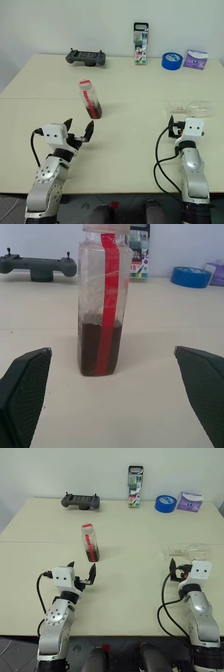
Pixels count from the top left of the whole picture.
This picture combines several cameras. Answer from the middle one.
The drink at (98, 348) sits 198 mm from the camera.
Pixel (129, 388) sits 197 mm from the camera.
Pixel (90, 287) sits 172 mm from the camera.
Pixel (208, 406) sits 77 mm from the camera.
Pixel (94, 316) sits 184 mm from the camera.
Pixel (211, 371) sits 75 mm from the camera.
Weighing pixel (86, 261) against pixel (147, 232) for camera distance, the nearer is pixel (86, 261).
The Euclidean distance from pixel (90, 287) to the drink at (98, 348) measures 64 mm.
